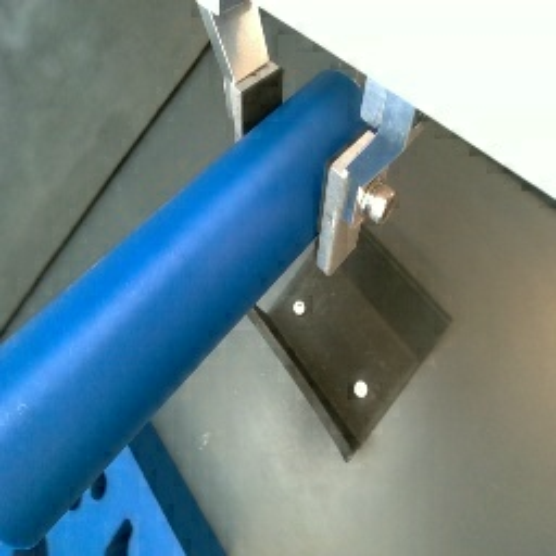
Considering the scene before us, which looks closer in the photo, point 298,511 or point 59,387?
point 59,387

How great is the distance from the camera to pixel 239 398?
1.059 feet

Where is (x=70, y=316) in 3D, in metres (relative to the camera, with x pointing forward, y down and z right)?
(0.098, 0.008, -0.058)

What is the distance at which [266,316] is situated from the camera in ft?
0.984

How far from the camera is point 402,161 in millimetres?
322

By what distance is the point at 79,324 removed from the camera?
0.097 m

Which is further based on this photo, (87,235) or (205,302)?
(87,235)

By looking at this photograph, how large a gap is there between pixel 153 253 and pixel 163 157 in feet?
1.114

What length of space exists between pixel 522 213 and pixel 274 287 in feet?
0.716

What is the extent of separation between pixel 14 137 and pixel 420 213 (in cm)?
44.5

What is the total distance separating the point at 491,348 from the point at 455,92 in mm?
255

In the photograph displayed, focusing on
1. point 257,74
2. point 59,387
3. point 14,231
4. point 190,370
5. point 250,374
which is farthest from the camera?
point 14,231

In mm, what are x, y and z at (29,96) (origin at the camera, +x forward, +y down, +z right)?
(382, -156, -275)

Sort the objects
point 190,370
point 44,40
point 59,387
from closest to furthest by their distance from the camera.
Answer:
1. point 59,387
2. point 190,370
3. point 44,40

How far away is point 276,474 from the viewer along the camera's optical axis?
0.298 meters

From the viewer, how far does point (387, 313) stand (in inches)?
11.24

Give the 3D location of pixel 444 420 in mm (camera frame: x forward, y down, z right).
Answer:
(267, 83, 137)

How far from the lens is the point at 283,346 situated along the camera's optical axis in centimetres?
27.0

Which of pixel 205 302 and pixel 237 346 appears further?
pixel 237 346

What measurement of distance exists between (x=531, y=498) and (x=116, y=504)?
320 mm

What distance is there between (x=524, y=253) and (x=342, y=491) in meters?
0.209

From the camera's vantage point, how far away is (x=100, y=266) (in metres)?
0.108

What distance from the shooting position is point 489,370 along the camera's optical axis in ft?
0.869
